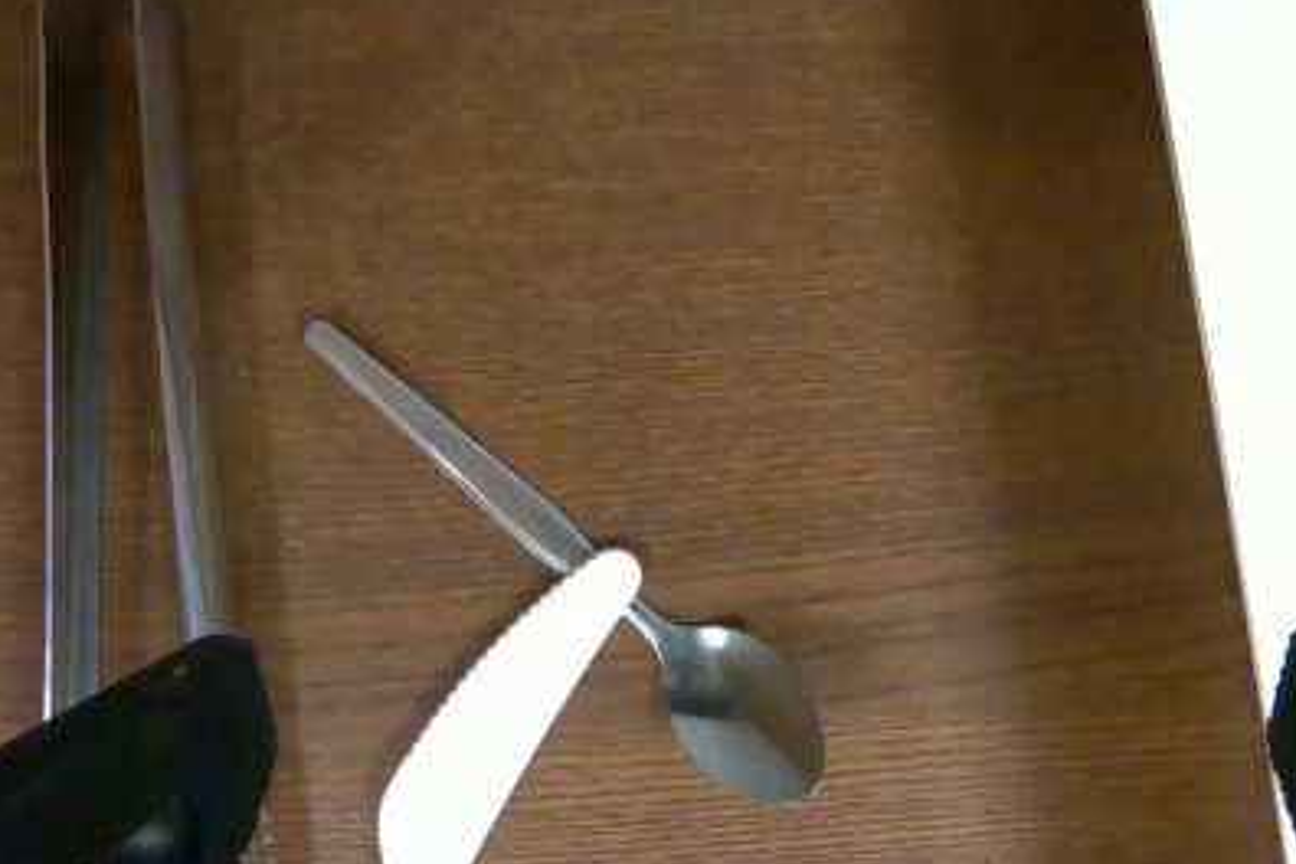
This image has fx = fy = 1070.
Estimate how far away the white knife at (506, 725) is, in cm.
22.2
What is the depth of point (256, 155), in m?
0.229
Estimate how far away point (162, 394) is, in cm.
22.2
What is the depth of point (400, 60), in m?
0.233
